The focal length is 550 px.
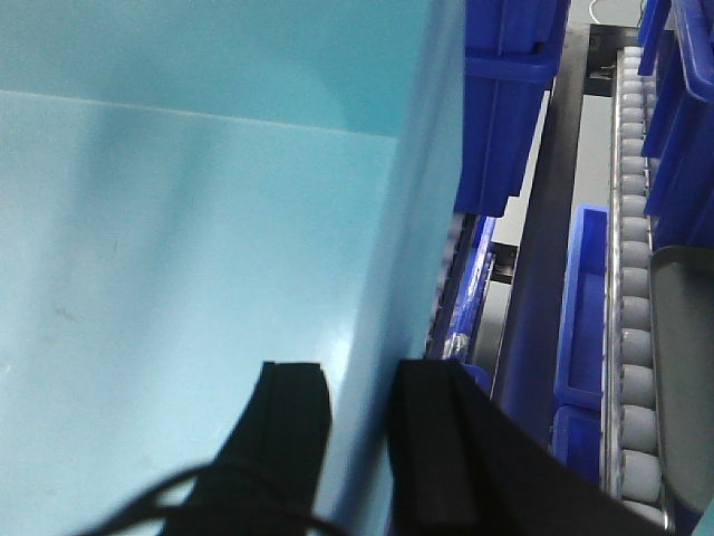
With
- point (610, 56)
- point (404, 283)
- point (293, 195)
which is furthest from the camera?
point (610, 56)

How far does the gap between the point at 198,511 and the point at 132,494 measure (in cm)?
19.2

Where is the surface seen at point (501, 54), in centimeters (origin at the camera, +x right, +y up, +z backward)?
(11.4, 15.2, -43.1)

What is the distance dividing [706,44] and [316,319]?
392mm

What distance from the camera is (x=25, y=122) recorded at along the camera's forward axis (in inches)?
9.90

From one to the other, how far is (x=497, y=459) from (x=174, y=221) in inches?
7.78

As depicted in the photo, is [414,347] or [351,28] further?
[351,28]

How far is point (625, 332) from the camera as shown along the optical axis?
0.482 meters

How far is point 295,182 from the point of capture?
25.3 centimetres

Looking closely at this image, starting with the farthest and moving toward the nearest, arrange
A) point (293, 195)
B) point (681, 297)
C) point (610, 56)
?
point (610, 56)
point (681, 297)
point (293, 195)

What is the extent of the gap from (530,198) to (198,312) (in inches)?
15.88

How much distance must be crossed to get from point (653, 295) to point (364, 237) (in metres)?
0.358

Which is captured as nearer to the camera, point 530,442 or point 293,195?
point 530,442

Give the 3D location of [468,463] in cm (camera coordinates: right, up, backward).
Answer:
(1.8, -3.4, -8.7)

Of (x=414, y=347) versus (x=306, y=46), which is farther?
(x=306, y=46)

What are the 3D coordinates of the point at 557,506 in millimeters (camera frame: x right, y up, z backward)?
(25, -32, -69)

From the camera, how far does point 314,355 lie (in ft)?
0.769

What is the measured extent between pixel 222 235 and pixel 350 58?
9.5cm

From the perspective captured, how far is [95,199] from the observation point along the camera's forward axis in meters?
0.242

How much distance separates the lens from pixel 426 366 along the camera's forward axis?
112 mm

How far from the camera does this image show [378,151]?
26.0 centimetres

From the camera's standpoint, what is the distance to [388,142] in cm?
26.0

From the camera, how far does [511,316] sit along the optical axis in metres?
0.453
